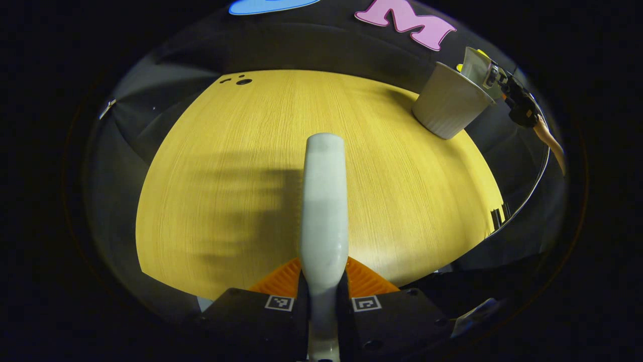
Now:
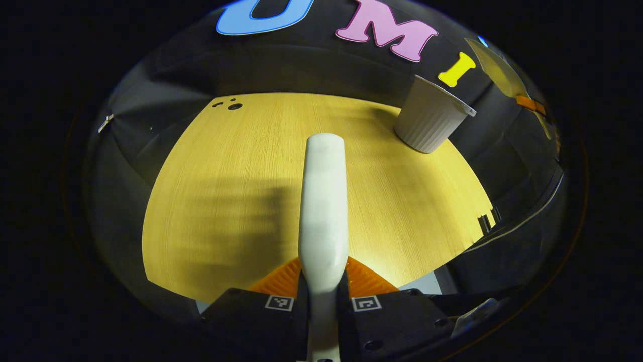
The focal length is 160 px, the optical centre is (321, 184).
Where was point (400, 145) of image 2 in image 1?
[419, 128]
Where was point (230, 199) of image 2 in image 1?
[235, 176]
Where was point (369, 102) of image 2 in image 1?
[387, 85]
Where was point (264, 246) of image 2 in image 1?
[275, 232]
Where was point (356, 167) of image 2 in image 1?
[377, 146]
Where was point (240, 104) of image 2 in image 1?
[249, 80]
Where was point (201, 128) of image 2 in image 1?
[206, 104]
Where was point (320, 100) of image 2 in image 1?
[335, 79]
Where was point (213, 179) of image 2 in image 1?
[217, 155]
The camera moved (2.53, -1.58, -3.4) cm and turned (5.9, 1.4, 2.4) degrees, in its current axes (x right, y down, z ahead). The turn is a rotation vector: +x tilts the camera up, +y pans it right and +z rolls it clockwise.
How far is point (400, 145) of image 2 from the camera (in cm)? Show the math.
In image 1: (419, 128)
Lens distortion: too large to triangulate
Depth by eye: about 44.6 cm
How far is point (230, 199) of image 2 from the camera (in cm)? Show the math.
In image 1: (235, 176)
Lens distortion: too large to triangulate
Depth by eye: about 26.0 cm
